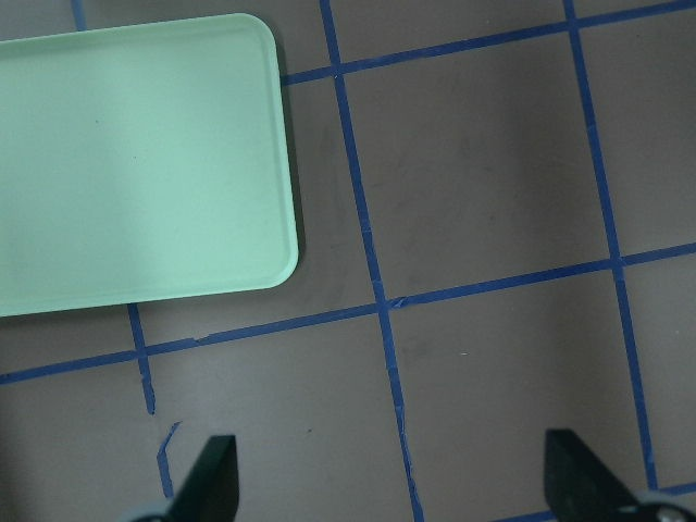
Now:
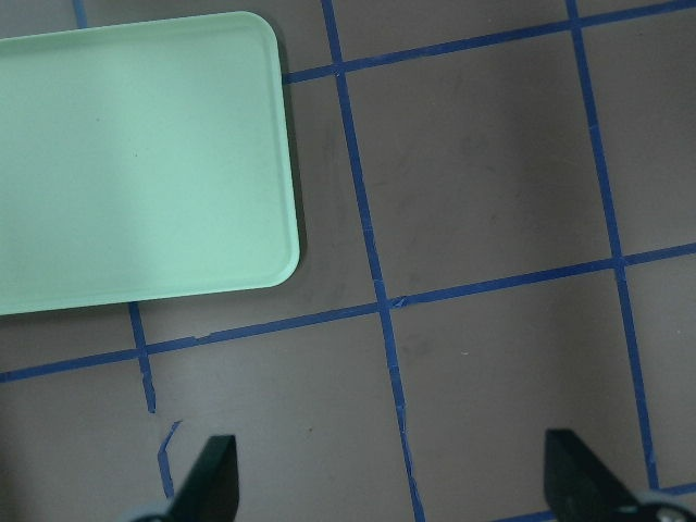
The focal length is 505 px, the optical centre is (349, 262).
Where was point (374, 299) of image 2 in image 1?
[373, 300]
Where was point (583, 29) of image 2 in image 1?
[580, 31]
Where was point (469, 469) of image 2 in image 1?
[468, 469]
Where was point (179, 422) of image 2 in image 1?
[179, 423]
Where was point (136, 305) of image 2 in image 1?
[135, 306]
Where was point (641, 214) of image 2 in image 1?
[639, 215]
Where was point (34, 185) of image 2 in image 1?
[33, 187]
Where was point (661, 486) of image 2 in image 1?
[660, 486]
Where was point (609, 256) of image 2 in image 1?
[607, 256]
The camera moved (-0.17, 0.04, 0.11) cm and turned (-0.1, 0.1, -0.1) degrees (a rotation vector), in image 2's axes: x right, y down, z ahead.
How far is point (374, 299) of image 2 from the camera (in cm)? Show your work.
In image 1: (373, 300)
Lens distortion: small
With the camera's turn undone = (373, 300) rotated by (0.1, -0.1, 0.1) degrees = (372, 299)
Shift in x = 372 - 374 = -2 px, too small to triangulate
Depth by eye ≈ 49.9 cm
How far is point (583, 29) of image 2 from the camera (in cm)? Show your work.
In image 1: (580, 31)
Lens distortion: small
With the camera's turn undone = (580, 31) rotated by (0.1, -0.1, 0.1) degrees = (580, 31)
Shift in x = 580 - 583 = -3 px, too small to triangulate
Depth by eye ≈ 49.2 cm
